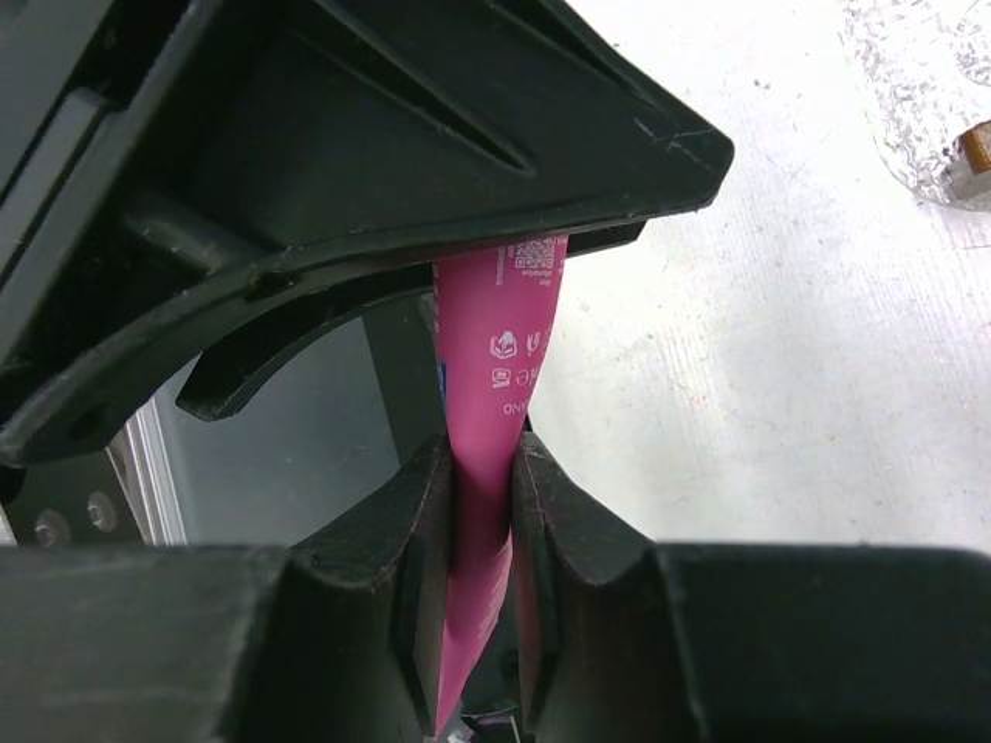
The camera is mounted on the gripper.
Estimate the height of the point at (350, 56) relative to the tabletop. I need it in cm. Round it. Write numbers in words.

thirty-three centimetres

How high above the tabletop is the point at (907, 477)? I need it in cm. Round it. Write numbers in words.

zero centimetres

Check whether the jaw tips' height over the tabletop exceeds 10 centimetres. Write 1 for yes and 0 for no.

1

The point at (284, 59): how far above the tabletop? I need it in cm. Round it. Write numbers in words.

thirty-three centimetres

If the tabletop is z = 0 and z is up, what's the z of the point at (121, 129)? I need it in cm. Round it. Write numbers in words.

thirty-six centimetres

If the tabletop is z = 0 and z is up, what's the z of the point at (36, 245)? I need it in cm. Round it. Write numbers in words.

thirty-six centimetres

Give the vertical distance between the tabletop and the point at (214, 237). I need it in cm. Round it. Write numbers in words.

thirty-five centimetres

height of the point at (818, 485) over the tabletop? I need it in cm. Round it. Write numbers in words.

zero centimetres

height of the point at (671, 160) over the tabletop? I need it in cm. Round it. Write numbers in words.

twenty-nine centimetres

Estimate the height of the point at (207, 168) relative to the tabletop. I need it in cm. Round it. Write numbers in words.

thirty-four centimetres

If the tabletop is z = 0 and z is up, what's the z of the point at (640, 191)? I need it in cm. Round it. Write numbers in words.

thirty centimetres

